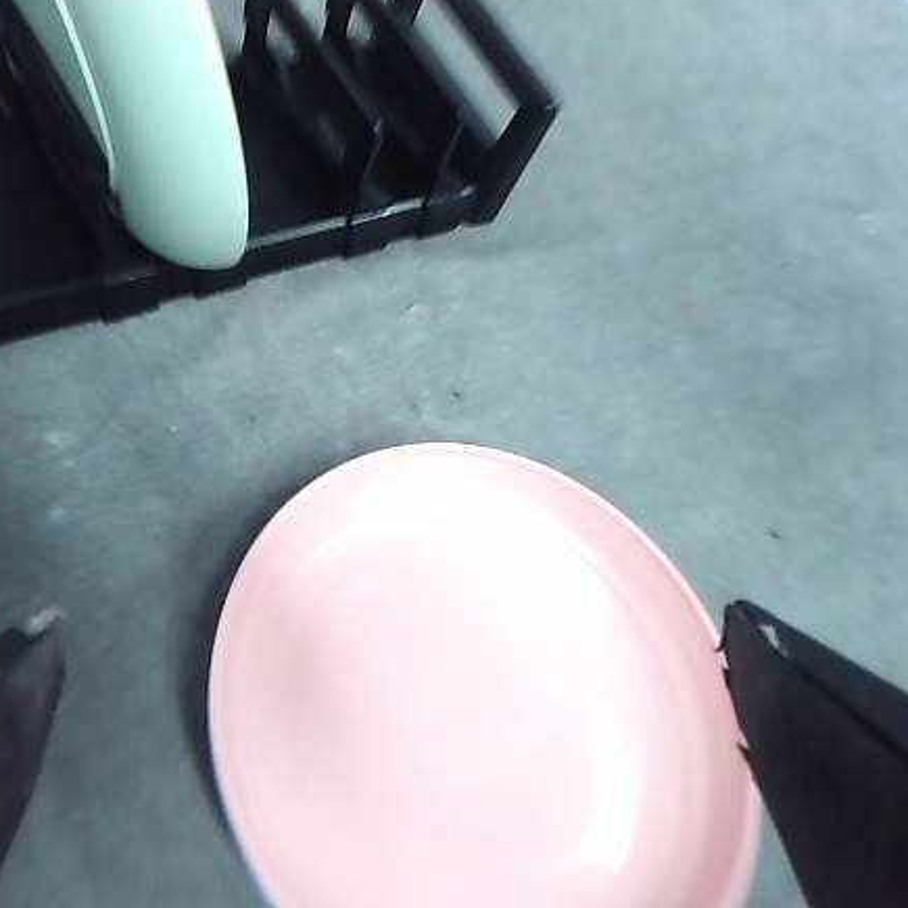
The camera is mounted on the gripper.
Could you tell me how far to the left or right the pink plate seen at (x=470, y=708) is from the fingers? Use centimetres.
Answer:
2.7 cm to the right
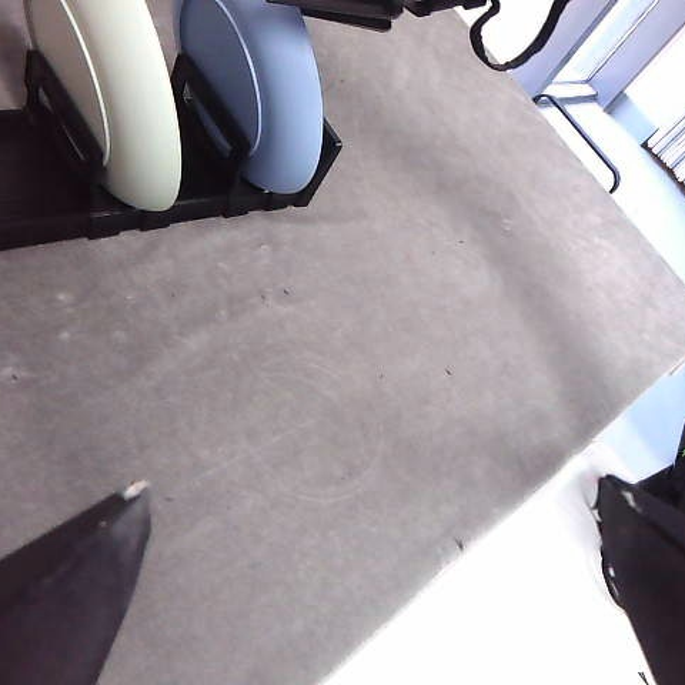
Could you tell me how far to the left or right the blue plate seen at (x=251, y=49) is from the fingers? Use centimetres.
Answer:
8.2 cm to the left
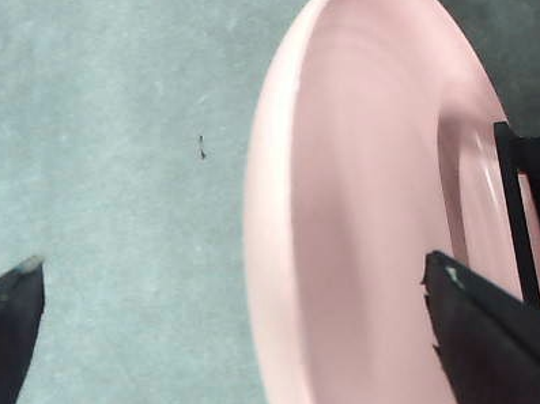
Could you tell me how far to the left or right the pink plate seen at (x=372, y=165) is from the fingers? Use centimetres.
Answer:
4.7 cm to the right
